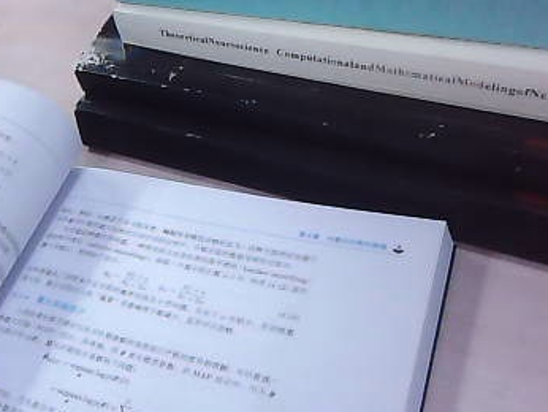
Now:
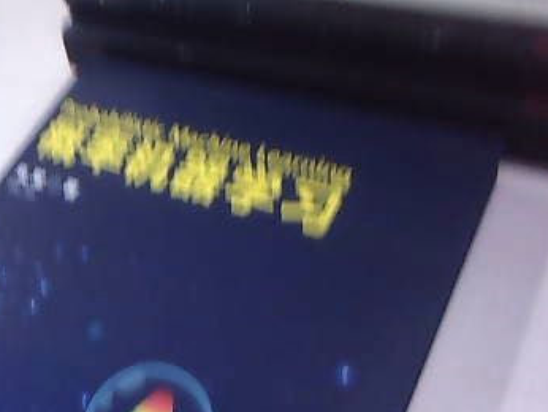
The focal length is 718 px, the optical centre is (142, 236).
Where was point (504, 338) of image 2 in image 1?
out of view
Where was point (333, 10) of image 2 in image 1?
[333, 100]
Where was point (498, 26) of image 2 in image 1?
[490, 121]
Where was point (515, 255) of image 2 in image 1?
[509, 342]
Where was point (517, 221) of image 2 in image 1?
[510, 307]
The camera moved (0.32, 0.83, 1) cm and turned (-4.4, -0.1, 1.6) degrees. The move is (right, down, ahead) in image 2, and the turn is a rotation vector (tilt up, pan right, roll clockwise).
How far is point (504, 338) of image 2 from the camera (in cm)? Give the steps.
Match in image 1: out of view, so can't triangulate
Estimated depth ≈ 26.0 cm
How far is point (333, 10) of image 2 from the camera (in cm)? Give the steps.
Match in image 1: (333, 100)
Lens distortion: small
Without the rotation = (333, 100) rotated by (4.4, 0.1, -1.6) degrees = (333, 36)
Disparity in y = 36 - 10 = 26 px
Pixels from centre = 36 - 236 = -200 px
Depth = (focal length * move down - pixels from centre * move ahead) / disparity = (718 * 0.83 - (-200) * 1) / 26 = (595.94 - (-200)) / 26 = 795.94 / 26 = 30.6 cm
